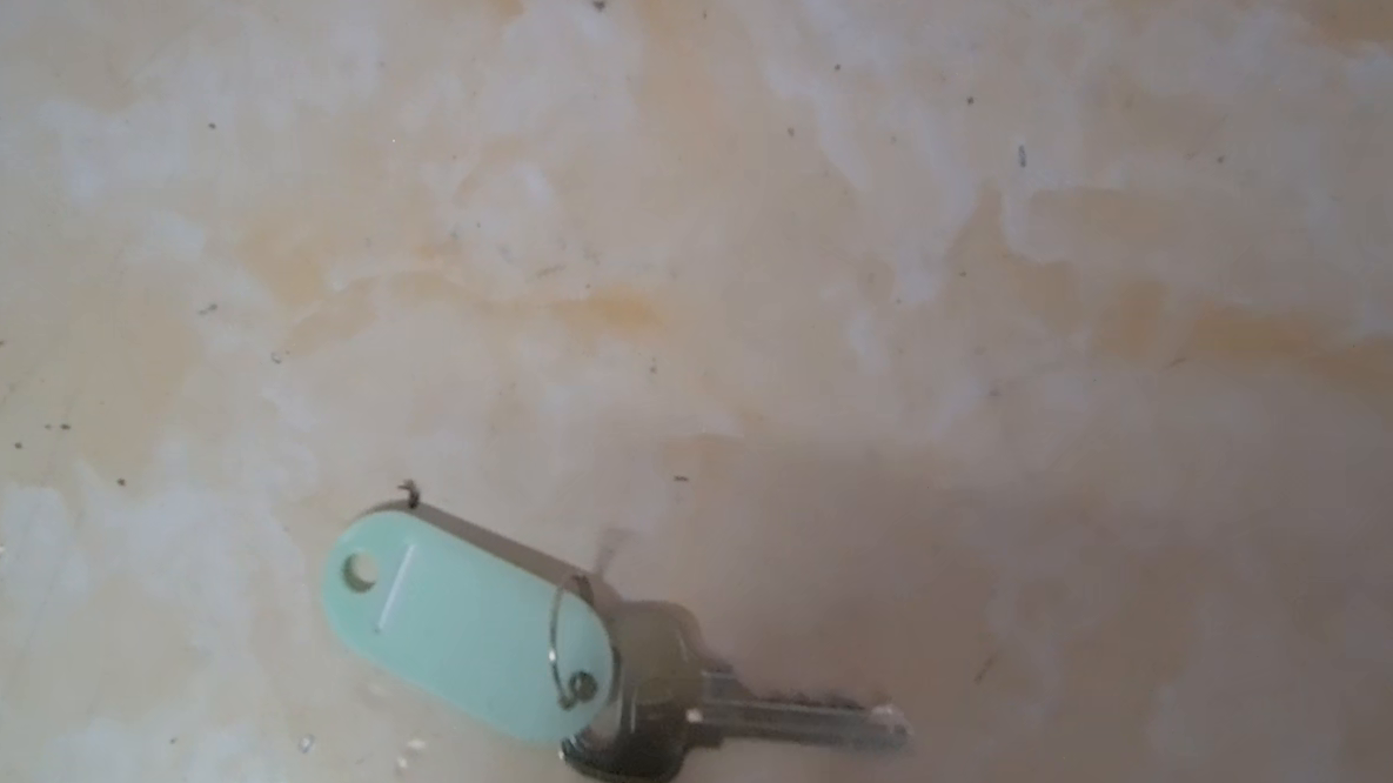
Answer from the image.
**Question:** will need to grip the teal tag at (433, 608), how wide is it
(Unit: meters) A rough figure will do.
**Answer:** 0.02

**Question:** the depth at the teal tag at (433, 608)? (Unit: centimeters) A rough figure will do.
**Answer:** 13

